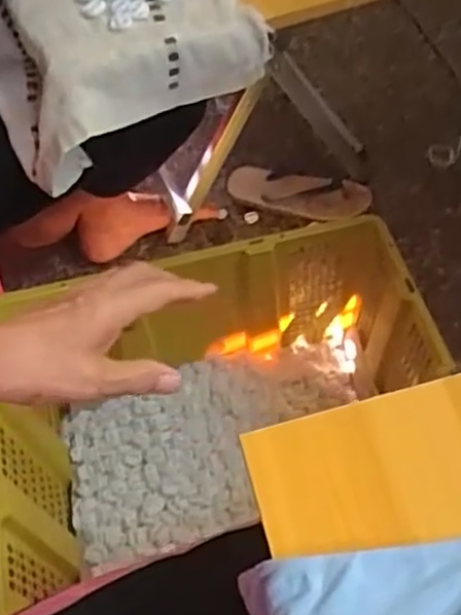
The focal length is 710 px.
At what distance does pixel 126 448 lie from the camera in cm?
92.4

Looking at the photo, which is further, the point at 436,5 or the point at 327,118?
the point at 436,5

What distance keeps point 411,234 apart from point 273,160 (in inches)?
11.46

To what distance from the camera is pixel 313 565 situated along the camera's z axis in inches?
13.76

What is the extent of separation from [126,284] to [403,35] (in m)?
1.07

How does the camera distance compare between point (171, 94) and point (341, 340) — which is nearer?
point (171, 94)

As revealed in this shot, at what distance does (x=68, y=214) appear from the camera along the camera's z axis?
992 mm

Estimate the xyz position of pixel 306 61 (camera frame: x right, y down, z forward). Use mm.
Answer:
(148, -482, 1364)

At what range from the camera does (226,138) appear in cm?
100.3

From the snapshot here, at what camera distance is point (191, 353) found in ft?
3.11

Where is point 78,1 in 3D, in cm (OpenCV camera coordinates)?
(-14.4, -29.1, 67.6)

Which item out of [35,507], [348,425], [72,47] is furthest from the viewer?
[35,507]

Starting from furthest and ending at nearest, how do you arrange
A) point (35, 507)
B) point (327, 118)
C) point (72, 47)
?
point (327, 118), point (35, 507), point (72, 47)

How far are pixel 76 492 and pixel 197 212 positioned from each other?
458 millimetres

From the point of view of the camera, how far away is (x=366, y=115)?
4.549 feet

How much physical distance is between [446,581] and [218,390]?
0.61 meters

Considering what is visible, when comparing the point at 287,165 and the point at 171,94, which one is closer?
the point at 171,94

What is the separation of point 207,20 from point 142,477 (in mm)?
542

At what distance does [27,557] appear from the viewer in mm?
717

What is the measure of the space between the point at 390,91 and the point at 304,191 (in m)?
0.38

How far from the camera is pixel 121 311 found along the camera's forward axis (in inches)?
17.41

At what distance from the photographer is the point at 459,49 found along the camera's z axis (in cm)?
144.7

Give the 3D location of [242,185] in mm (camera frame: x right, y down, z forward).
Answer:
(20, -204, 1183)
